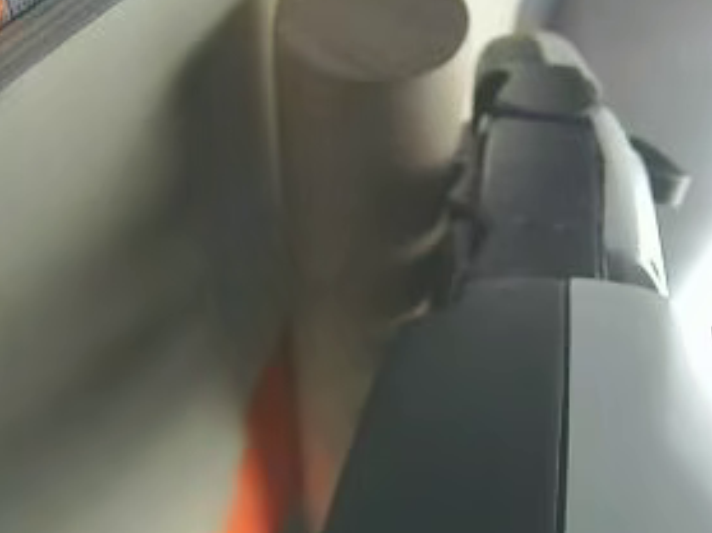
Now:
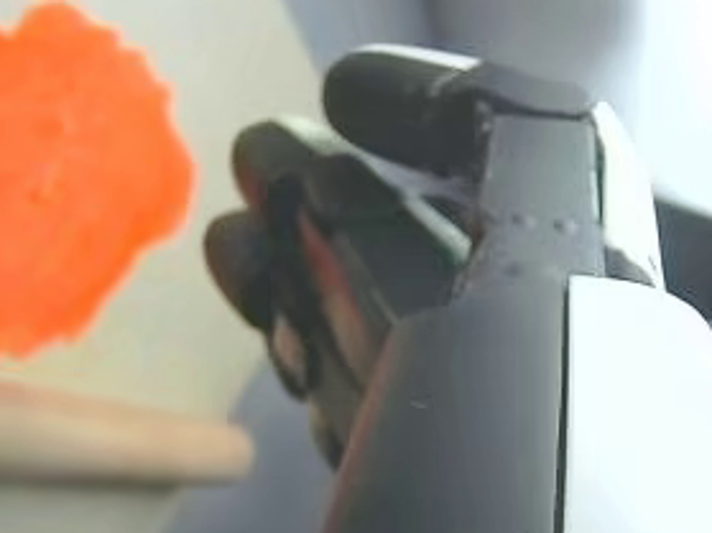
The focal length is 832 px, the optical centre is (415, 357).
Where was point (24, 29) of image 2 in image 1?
hidden
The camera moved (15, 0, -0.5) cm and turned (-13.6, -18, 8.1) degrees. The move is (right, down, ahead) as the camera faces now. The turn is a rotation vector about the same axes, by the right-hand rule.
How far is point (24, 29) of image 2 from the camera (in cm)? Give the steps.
In image 1: hidden, so can't triangulate
Estimated depth ~ 20.5 cm
